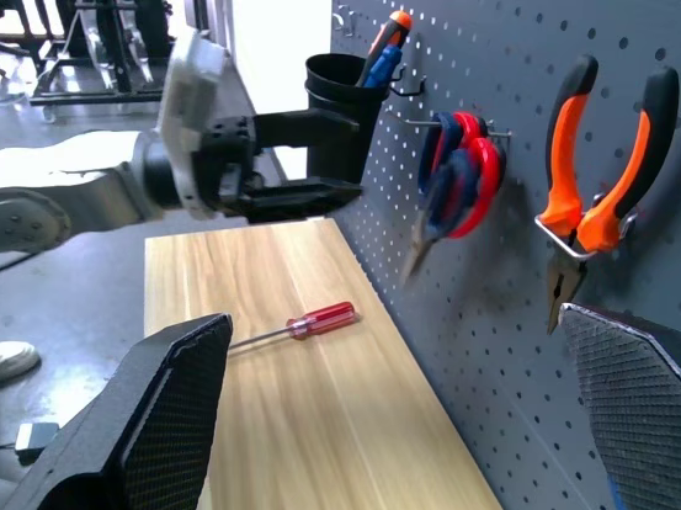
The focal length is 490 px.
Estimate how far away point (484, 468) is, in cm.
43.7
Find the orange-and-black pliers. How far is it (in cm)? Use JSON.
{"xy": [596, 228], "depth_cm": 24.0}
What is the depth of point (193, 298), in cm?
60.7
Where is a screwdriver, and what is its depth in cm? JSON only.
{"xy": [333, 317], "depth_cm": 58.2}
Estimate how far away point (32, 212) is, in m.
0.326
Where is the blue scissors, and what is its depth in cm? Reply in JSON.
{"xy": [451, 196], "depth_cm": 33.7}
